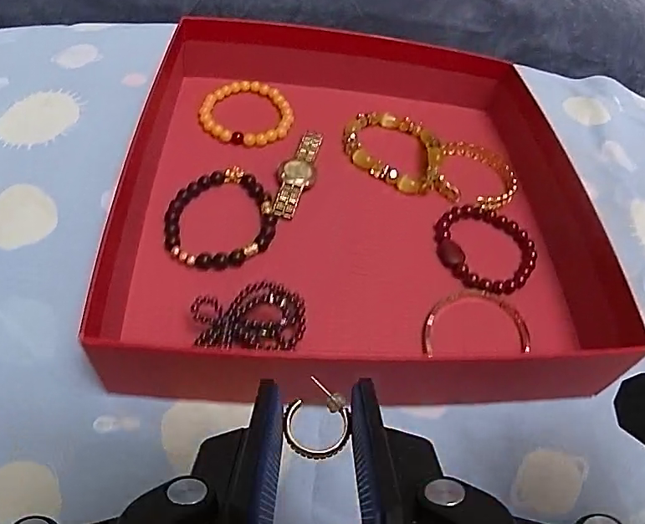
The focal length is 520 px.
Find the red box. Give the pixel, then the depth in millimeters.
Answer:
(414, 377), 194 millimeters

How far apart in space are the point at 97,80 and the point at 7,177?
0.363ft

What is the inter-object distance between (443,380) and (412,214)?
0.399 feet

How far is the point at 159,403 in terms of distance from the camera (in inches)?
8.01

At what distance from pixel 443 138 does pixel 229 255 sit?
0.181 m

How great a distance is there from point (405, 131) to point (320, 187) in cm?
8.7

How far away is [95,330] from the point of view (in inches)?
7.07

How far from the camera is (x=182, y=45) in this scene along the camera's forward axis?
0.321 metres

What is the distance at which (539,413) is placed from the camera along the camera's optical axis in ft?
0.746

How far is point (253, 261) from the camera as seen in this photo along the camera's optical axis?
0.256 metres

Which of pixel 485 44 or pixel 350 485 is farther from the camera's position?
pixel 485 44

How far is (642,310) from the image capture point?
279 millimetres

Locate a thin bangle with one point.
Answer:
(477,322)

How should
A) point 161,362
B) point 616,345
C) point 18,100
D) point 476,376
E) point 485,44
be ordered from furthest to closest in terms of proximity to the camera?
point 485,44 → point 18,100 → point 616,345 → point 476,376 → point 161,362

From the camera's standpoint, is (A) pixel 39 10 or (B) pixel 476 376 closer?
(B) pixel 476 376

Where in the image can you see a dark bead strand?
(248, 317)

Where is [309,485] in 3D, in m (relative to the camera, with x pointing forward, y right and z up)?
(0.193, -0.005, -0.090)

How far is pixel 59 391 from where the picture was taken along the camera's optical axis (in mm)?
197

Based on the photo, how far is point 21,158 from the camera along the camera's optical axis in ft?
0.909

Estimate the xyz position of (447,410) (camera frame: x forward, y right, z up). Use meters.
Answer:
(0.223, 0.057, -0.067)

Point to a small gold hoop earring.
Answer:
[309,427]
